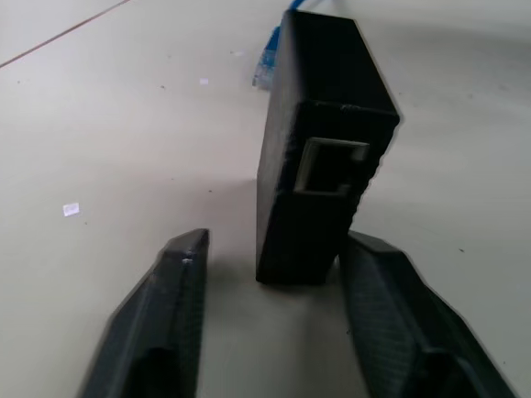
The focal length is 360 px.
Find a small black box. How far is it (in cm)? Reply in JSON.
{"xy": [332, 120], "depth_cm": 6.9}
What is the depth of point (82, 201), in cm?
11.8
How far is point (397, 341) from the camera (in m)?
0.07
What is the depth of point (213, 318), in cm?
9.1
